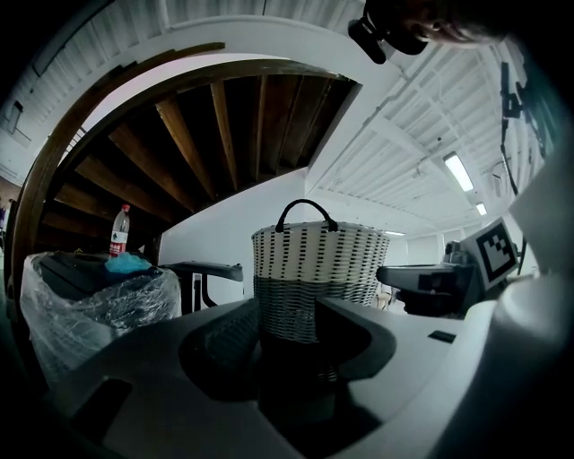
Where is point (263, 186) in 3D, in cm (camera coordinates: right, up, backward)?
(-32.1, 60.1, -176.6)

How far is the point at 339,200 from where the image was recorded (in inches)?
123.95

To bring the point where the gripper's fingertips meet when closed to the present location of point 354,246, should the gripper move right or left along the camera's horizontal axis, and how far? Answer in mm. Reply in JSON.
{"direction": "right", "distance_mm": 145}

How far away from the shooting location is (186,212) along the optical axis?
1455mm

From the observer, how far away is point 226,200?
1609 mm

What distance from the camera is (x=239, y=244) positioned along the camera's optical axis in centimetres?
159.2

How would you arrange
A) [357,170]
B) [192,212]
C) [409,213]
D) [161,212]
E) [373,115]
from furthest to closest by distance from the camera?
[409,213]
[357,170]
[192,212]
[161,212]
[373,115]

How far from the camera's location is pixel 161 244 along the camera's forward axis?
4.455ft

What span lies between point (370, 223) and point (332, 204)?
200.2 cm

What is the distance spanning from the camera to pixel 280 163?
179.5cm

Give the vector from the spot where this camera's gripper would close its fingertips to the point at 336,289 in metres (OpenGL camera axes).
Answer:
(0.103, -0.078, -0.171)

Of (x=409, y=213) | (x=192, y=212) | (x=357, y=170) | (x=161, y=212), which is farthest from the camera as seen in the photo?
(x=409, y=213)

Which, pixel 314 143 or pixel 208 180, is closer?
pixel 208 180

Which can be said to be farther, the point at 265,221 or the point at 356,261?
the point at 265,221

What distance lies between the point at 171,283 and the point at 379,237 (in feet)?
2.561

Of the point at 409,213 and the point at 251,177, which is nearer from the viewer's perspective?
the point at 251,177

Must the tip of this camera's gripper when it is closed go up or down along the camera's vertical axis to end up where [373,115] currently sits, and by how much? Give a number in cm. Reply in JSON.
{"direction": "up", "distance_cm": 110.9}

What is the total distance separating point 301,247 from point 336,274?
9.9 centimetres

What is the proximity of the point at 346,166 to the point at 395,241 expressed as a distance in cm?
498.8

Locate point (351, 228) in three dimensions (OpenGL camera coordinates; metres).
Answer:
(0.143, 0.005, -0.287)

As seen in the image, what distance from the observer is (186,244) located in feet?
4.684

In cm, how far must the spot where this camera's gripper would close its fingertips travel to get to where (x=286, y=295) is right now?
21.7

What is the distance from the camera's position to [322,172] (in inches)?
73.45

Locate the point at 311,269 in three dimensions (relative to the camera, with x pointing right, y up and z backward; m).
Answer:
(0.054, -0.086, -0.290)

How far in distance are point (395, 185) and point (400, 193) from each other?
1.428 ft

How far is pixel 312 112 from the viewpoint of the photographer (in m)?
1.004

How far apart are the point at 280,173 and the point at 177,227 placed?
60.20 inches
